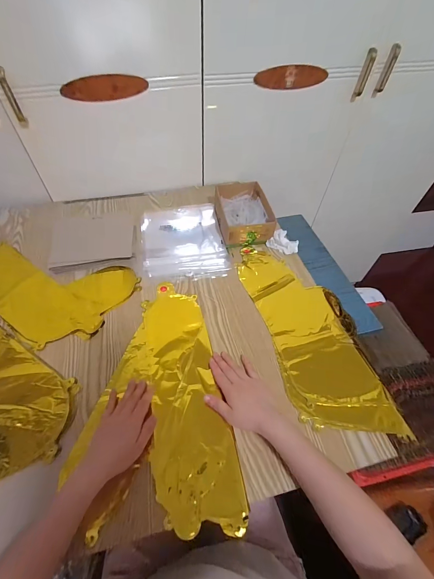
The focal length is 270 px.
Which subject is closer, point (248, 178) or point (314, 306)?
point (314, 306)

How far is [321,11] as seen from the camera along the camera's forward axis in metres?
0.687

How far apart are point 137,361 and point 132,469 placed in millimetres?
172

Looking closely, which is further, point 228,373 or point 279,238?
point 279,238

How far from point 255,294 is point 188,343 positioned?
19.1 centimetres

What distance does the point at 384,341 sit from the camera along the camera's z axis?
2.773 ft

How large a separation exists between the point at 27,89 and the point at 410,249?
95.57 inches

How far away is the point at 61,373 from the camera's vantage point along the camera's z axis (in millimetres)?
485

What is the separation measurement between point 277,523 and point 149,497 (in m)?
0.264

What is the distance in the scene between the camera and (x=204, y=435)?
0.431m

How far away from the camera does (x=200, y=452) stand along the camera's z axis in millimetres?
418

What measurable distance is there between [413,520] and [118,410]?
768mm

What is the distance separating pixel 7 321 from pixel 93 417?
290mm

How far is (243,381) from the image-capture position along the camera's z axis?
47.5 centimetres

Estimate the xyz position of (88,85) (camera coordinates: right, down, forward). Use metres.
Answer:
(-0.303, -0.478, 0.622)

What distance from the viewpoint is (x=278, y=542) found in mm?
475

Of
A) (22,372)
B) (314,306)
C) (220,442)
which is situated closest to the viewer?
(220,442)

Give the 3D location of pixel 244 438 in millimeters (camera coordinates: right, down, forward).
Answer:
(44, 241, 441)

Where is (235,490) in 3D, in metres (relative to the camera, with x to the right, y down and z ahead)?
(0.025, 0.291, 0.395)

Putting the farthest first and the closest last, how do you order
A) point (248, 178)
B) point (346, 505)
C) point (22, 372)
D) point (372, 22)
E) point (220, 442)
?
point (248, 178) → point (372, 22) → point (22, 372) → point (220, 442) → point (346, 505)

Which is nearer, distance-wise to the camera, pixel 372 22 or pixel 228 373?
pixel 228 373

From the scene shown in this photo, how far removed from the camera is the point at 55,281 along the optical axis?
2.002 ft

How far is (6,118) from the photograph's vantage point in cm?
62.1
